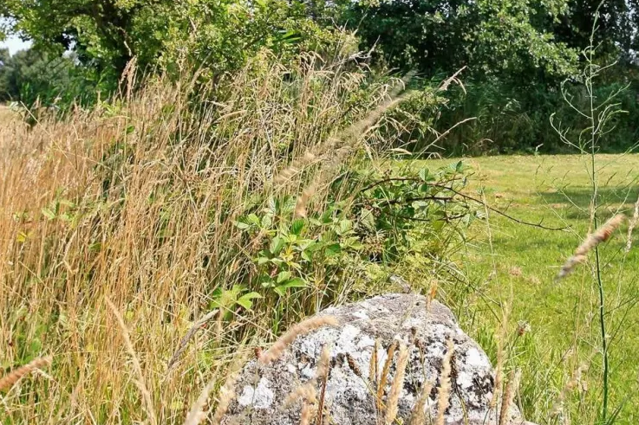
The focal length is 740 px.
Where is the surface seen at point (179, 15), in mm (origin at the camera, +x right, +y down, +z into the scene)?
(-1185, -1682, 6290)

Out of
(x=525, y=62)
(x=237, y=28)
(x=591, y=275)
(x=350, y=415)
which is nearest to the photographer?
(x=350, y=415)

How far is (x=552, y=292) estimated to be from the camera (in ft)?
15.5

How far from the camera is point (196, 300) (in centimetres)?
291

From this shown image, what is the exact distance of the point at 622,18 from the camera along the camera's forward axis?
20.7 m

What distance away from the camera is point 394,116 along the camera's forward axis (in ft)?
15.2

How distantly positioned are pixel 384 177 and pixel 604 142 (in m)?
2.30

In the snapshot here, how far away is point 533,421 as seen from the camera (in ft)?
7.45

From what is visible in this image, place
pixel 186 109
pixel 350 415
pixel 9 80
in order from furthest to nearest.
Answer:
pixel 9 80
pixel 186 109
pixel 350 415

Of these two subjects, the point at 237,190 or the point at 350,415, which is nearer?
the point at 350,415

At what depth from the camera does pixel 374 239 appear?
373cm

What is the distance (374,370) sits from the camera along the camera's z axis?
123 cm

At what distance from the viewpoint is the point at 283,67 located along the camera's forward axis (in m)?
4.54

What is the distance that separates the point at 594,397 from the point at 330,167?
1151 mm

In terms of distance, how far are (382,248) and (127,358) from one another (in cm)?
170

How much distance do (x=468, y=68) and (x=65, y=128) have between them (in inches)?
597

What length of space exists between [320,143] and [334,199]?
0.29m

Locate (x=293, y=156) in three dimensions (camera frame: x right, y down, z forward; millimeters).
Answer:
(-130, -293, 3808)

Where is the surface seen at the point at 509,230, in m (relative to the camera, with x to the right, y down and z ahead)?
(1.73, 0.16, 6.69)

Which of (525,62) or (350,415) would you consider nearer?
(350,415)

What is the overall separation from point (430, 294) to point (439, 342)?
51.3 inches

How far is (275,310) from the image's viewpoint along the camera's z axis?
317 centimetres
